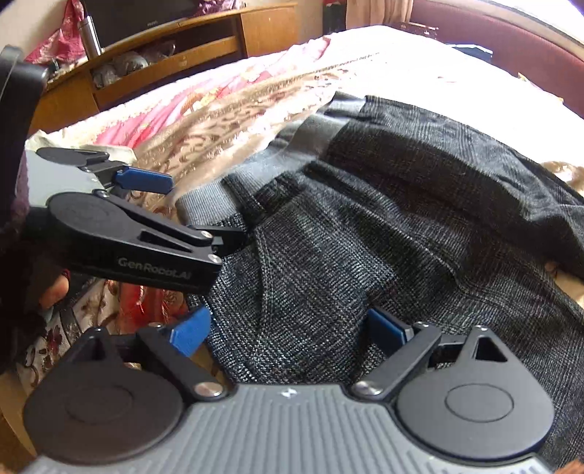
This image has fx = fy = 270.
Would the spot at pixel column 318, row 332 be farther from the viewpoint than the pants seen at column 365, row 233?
No
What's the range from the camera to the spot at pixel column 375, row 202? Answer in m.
Approx. 0.186 meters
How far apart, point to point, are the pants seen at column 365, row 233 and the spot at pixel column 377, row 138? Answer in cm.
Approx. 9.6 centimeters
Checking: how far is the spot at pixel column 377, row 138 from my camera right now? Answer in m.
Approx. 0.209 meters
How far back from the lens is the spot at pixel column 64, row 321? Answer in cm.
Approx. 17.3 centimeters
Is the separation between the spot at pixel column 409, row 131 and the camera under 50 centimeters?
Yes
